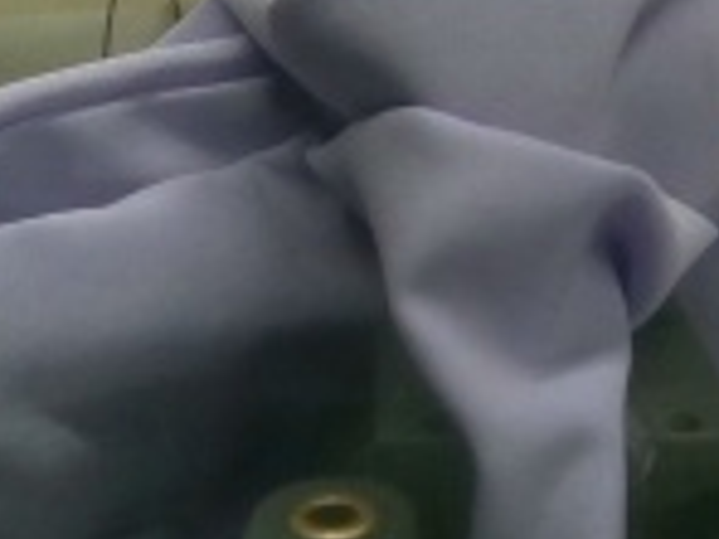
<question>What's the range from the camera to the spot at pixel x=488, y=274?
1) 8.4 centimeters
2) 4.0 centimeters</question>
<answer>1)</answer>
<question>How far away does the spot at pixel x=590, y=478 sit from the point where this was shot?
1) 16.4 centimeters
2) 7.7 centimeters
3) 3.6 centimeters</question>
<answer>2)</answer>
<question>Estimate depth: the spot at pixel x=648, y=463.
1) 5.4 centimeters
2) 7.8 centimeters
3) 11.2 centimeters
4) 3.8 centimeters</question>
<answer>2)</answer>
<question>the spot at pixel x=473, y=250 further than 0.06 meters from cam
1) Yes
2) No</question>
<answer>1)</answer>
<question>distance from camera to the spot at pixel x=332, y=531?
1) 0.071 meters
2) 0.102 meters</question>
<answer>1)</answer>
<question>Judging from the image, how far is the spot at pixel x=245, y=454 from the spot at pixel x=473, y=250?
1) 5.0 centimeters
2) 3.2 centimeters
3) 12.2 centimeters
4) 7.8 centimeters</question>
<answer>2)</answer>
